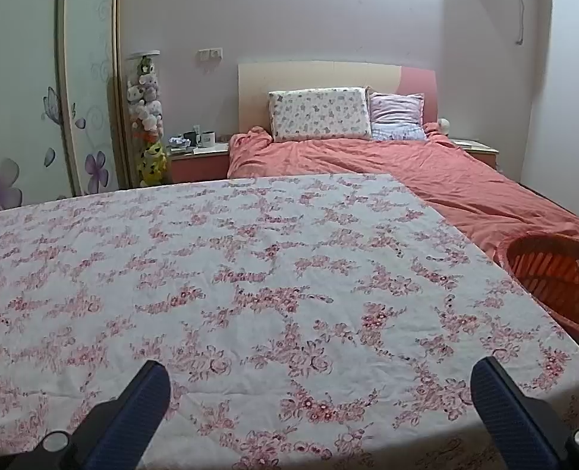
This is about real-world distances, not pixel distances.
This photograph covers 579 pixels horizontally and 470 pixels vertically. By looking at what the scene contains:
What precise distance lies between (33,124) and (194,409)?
1661 millimetres

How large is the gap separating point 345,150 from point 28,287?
1.944 metres

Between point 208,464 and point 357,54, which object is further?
point 357,54

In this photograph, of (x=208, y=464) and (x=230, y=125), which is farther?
(x=230, y=125)

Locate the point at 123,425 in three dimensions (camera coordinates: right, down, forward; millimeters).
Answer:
(-45, 49, 80)

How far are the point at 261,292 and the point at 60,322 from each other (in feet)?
0.682

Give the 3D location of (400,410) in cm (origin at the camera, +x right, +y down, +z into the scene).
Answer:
(7.3, 11.7, 21.5)

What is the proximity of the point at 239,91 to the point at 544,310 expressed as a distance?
7.930 feet

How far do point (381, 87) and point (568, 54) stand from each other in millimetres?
1750

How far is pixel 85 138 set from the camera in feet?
5.970

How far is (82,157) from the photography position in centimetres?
179.0

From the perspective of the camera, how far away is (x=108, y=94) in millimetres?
2149

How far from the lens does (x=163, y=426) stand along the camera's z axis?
20.6 centimetres

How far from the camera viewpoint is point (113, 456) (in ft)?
0.233

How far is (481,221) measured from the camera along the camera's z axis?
112.7 centimetres

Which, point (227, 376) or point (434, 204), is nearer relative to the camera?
point (227, 376)

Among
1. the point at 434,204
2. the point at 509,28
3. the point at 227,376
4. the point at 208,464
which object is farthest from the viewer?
the point at 509,28

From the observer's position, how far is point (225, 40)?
2290 millimetres

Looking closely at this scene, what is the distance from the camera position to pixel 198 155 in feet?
7.433

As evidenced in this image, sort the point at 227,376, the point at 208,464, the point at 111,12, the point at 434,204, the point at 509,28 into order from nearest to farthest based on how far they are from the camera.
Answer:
the point at 208,464
the point at 227,376
the point at 434,204
the point at 111,12
the point at 509,28

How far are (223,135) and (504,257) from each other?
7.876 feet

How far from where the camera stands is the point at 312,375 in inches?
9.84

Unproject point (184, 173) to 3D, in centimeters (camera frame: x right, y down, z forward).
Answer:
(-69.0, -41.0, 230.9)
